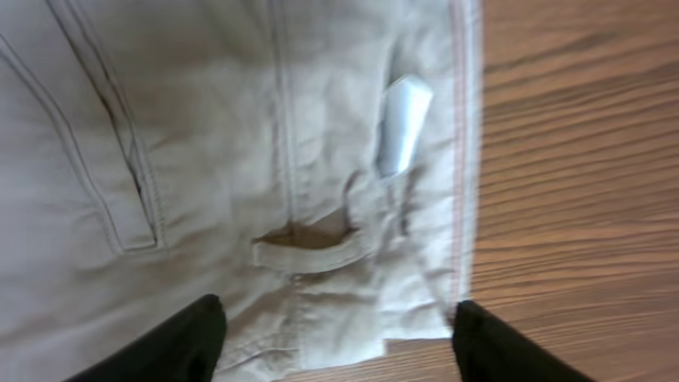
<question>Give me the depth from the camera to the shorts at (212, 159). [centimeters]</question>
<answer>17.2 cm.</answer>
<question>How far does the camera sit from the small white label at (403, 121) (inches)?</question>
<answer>7.1 in.</answer>
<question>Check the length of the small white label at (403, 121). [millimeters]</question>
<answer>54 mm.</answer>
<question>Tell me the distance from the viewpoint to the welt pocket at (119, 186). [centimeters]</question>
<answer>17.0 cm.</answer>
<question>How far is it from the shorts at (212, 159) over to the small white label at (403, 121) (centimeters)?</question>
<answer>10.0 cm.</answer>
